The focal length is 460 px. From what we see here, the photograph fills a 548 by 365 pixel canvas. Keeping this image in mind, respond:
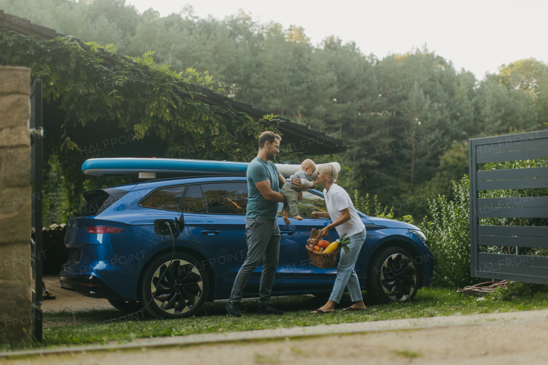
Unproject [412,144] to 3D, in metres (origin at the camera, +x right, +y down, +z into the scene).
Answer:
(12.99, -3.52, 42.75)

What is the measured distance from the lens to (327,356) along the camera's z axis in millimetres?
2520

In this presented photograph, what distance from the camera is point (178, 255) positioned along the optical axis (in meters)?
5.20

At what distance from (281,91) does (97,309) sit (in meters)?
34.8

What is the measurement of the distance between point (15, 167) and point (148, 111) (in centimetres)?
453

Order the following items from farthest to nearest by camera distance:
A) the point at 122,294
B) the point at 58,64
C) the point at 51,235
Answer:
the point at 51,235
the point at 58,64
the point at 122,294

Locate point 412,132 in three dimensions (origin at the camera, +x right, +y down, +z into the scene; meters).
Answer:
(12.94, -4.69, 42.84)

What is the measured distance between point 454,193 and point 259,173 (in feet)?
15.9

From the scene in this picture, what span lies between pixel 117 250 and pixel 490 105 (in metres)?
44.5

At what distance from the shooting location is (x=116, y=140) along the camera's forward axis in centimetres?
1135

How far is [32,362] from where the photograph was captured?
2.71m

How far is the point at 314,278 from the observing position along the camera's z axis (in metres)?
5.75

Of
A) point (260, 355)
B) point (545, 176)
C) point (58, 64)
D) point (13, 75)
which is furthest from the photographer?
point (58, 64)

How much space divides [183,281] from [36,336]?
171 centimetres

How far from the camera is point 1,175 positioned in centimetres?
377

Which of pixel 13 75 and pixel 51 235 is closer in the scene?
pixel 13 75

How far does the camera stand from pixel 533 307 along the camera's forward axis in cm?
532

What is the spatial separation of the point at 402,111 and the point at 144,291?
1631 inches

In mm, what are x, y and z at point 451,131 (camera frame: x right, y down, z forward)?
(16638, -4829, 42969)

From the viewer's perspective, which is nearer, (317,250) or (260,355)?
(260,355)

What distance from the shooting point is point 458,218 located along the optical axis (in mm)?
7824

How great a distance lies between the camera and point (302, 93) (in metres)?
40.7

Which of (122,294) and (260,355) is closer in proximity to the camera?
(260,355)
